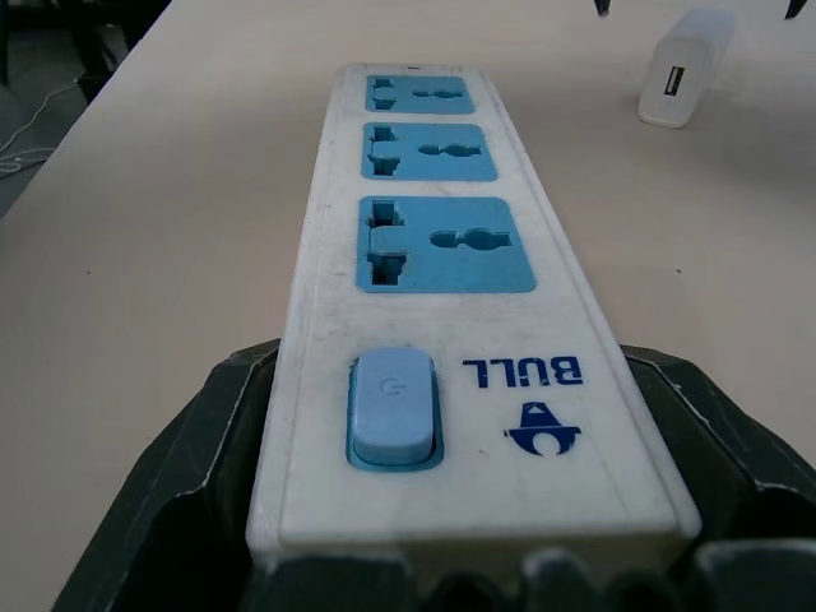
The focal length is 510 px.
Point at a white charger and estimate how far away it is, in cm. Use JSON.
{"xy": [690, 54], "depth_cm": 20.9}
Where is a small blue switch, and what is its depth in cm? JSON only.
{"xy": [392, 394], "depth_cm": 6.4}
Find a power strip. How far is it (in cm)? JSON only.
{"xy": [460, 423], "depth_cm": 6.5}
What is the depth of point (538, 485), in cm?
6.0
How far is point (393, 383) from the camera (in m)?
0.065
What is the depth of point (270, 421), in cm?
6.4
